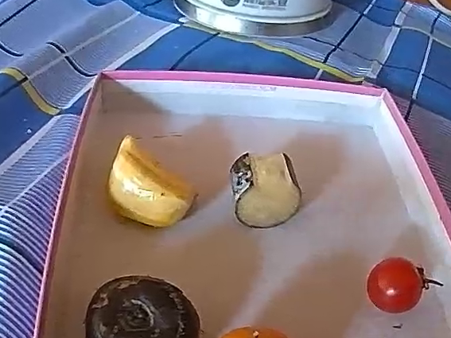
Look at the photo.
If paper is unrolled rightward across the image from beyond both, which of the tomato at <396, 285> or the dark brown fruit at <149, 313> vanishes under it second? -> the tomato
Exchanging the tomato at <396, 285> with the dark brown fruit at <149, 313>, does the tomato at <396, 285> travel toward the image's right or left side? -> left
